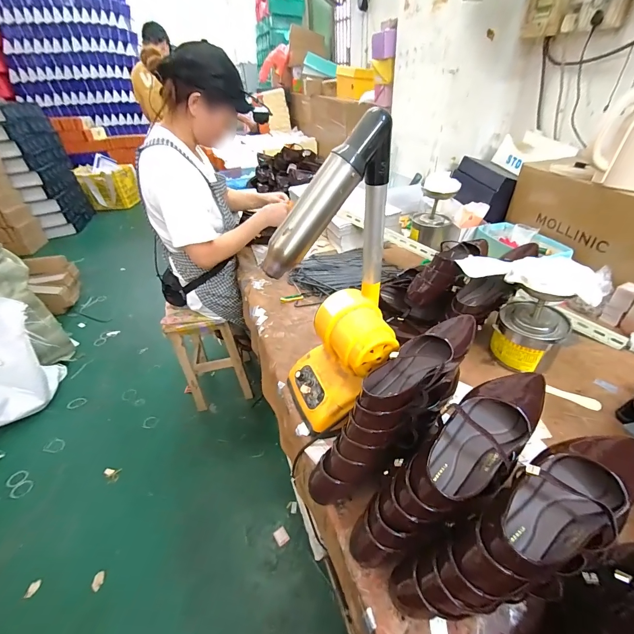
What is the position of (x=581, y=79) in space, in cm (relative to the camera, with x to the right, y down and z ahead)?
(88.0, -78.7, 103.6)

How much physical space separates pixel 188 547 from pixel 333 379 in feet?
3.18

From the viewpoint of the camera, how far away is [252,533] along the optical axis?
1.09 meters

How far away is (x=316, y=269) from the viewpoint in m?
1.04

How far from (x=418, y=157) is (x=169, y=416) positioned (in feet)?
5.38

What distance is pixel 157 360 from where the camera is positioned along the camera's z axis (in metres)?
1.93

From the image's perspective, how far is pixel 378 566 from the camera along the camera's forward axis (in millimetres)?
427

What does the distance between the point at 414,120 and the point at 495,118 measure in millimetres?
321

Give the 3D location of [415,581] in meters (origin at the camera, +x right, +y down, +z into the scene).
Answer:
(0.116, 0.312, 0.360)

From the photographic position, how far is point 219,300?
1.19 metres

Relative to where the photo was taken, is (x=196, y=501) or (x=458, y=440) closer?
(x=458, y=440)

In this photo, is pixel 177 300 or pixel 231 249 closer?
pixel 231 249

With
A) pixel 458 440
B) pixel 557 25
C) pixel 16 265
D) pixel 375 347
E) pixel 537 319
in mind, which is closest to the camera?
pixel 458 440

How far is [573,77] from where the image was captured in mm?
1053

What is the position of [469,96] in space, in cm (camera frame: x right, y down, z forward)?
(58.3, -83.9, 120.3)

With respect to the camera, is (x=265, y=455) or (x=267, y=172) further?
(x=267, y=172)

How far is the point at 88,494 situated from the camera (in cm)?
127.1

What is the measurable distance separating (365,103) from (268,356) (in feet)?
5.39

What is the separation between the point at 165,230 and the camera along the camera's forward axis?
0.94 m

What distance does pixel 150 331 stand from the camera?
212.2 cm

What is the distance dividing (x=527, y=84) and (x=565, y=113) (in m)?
0.20

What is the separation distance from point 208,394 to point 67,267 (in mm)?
1481

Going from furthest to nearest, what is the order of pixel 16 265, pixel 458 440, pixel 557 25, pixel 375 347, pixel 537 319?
pixel 16 265 > pixel 557 25 > pixel 537 319 > pixel 375 347 > pixel 458 440
